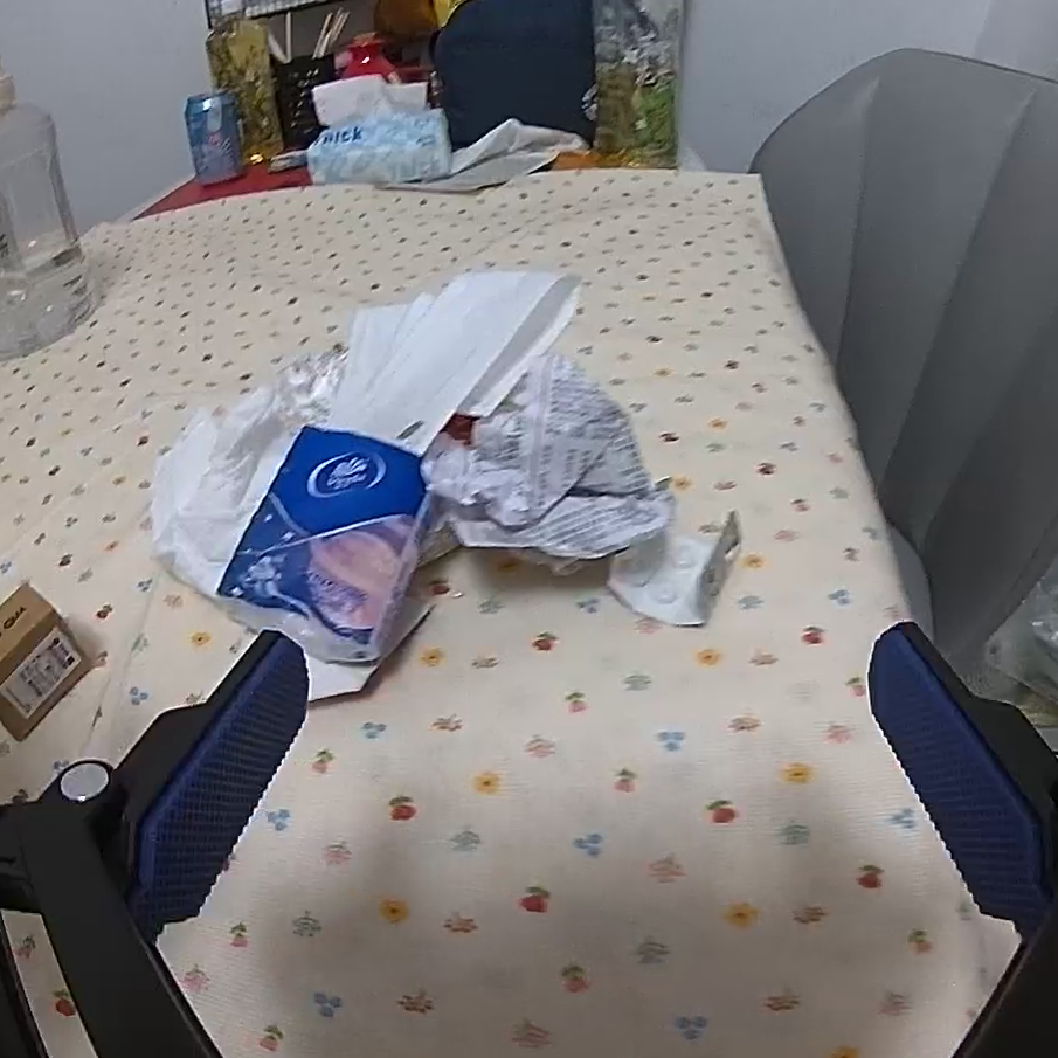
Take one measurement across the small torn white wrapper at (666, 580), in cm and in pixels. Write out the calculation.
Physical size ~ 4.1 cm
Opposite edges: (613, 593), (729, 566)
Apparent size = sqrt((729 - 613)**2 + (593 - 566)**2) = 119 px
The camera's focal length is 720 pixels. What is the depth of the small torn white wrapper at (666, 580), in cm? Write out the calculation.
Distance from the camera = focal length * physical size / apparent size = 720 * 4.1 / 119 = 24.8 cm
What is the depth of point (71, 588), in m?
0.240
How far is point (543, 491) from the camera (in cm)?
22.6
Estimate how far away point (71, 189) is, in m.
1.064
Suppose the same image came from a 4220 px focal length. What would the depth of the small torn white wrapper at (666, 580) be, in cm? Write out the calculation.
Distance from the camera = focal length * physical size / apparent size = 4220 * 4.1 / 119 = 145.4 cm
